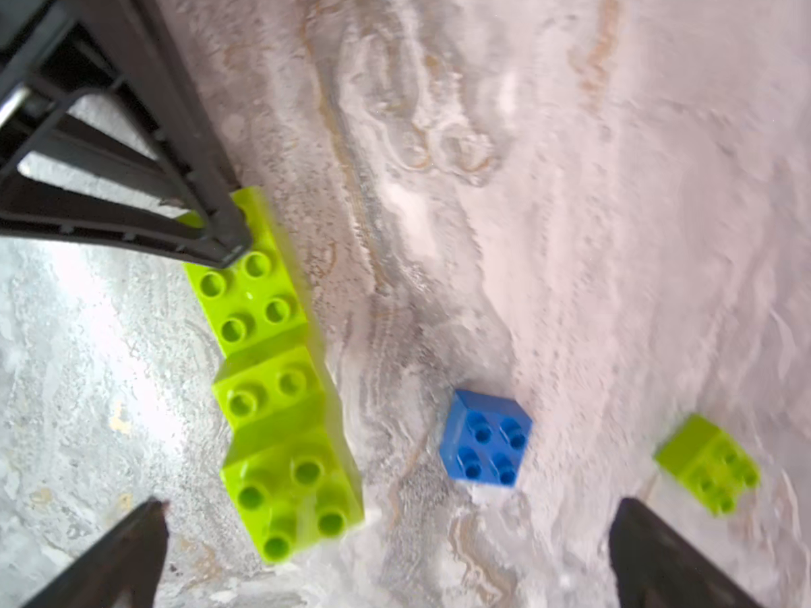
Q1. If a sheet slid horizontally across the camera's lens and covered the green brick seen at [702, 454] before the square lime brick seen at [293, 482], which side did it come in from, right or left?
A1. right

Q2. After rotating this photo by 360 degrees, is the square lime brick seen at [293, 482] to the left or right of the green brick seen at [702, 454]?
A2. left

Q3. Suppose a lens blur is added that grows stronger with distance from the camera. Which of the square lime brick seen at [293, 482] or the green brick seen at [702, 454] would be less blurred?
A3. the square lime brick

Q4. If I tell someone to run a cable straight from the camera to one object, which needs more cable, the square lime brick seen at [293, 482] or the green brick seen at [702, 454]?
A4. the green brick

